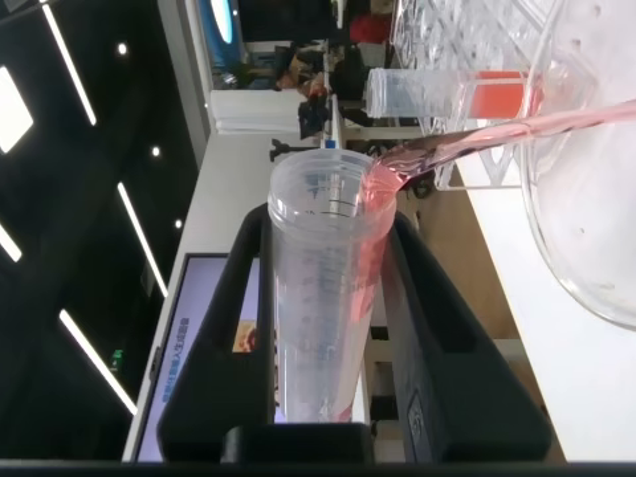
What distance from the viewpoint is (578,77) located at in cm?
26.7

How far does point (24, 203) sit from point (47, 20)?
1.782 meters

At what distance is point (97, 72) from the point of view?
4514 millimetres

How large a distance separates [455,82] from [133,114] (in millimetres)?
5557

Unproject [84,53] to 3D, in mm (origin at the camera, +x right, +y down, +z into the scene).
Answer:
(-2472, -1955, 4325)

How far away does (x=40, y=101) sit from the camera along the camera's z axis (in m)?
3.855

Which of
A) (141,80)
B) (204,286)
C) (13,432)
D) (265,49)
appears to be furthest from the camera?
(141,80)

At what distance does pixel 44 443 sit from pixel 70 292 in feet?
4.818

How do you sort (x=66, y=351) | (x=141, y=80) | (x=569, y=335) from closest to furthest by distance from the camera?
(x=569, y=335)
(x=66, y=351)
(x=141, y=80)

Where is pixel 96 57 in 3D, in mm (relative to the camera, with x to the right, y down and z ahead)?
(-2426, -1977, 4484)

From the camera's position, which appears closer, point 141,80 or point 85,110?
point 85,110

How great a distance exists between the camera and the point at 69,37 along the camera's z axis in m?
4.147

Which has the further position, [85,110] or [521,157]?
[85,110]

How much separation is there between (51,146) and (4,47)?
91.2 cm

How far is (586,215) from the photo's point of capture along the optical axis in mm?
261

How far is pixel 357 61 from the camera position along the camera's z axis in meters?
3.670

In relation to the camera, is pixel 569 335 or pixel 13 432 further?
pixel 13 432

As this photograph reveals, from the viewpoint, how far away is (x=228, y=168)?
451.2 cm

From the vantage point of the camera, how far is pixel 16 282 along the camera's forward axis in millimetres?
3655

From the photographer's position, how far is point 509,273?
0.358 meters

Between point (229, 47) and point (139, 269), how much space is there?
2916mm

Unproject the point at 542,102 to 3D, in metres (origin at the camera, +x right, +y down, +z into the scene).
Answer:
(0.156, -0.094, 0.306)

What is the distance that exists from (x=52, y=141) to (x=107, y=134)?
2.522ft
